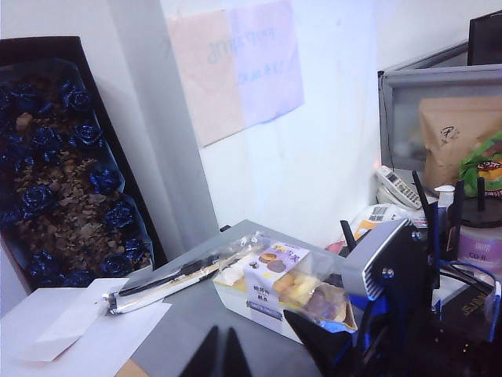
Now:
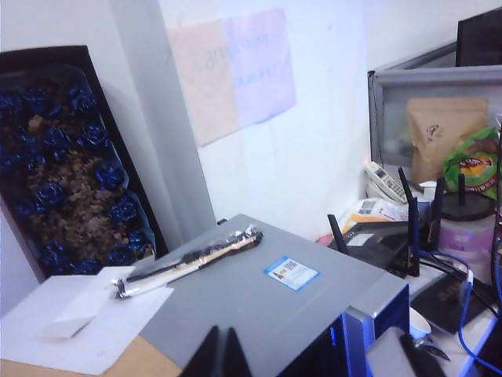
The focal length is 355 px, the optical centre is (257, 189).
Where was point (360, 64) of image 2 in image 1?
[369, 64]
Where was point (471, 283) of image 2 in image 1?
[499, 296]
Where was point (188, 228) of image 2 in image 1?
[189, 235]
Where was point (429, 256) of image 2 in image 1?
[448, 266]
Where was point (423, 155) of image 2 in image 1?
[437, 158]
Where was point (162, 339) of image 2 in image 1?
[157, 365]
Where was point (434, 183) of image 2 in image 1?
[450, 187]
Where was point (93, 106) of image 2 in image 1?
[87, 103]
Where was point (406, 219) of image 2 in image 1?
[423, 226]
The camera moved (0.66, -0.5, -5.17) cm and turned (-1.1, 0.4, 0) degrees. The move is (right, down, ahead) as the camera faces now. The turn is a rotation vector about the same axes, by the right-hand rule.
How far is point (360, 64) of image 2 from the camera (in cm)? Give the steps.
Same point in image 1: (369, 64)
Lens distortion: small
With the camera's turn undone = (369, 64) rotated by (1.1, -0.4, 0) degrees = (367, 57)
Parallax in x = 367 − 360 = 7 px, too small to triangulate
Estimated depth ≈ 98.4 cm
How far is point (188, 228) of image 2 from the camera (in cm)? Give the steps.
Same point in image 1: (189, 235)
Lens distortion: small
With the camera's turn undone = (189, 235) rotated by (1.1, -0.4, 0) degrees = (187, 228)
Parallax in x = 187 − 188 = -1 px, too small to triangulate
Estimated depth ≈ 86.9 cm
